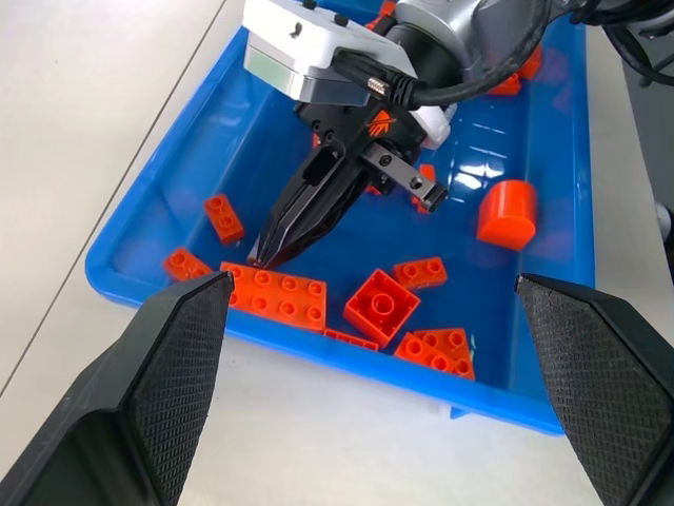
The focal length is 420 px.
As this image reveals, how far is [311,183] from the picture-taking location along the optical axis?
213 mm

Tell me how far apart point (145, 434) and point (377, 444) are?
6.78 inches

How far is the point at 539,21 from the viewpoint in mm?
141

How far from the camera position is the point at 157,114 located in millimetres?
302

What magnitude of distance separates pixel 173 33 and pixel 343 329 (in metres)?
0.295

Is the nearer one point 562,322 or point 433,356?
point 562,322

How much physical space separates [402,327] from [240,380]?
0.302 feet

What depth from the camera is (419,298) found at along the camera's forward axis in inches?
9.43

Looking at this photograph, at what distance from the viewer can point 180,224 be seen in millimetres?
226

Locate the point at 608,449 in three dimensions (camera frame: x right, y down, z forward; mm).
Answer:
(46, 33, 69)

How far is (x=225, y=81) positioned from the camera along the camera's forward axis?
0.240m

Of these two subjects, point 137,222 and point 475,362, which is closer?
point 137,222

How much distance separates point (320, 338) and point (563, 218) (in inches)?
6.01

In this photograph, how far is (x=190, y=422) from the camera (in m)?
0.075

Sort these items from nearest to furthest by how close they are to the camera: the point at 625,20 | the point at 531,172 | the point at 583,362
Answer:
the point at 583,362, the point at 625,20, the point at 531,172

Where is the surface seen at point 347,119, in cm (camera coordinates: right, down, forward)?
(0.5, -6.4, 19.7)

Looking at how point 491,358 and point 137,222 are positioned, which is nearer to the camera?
point 137,222

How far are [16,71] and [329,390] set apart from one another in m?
0.330

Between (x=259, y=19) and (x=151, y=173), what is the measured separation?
0.087 m

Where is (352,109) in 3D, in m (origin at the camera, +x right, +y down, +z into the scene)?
(0.007, -0.069, 0.196)

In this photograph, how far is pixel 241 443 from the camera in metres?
0.203

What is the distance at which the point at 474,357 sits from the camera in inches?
8.97

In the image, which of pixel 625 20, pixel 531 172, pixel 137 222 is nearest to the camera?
pixel 137 222
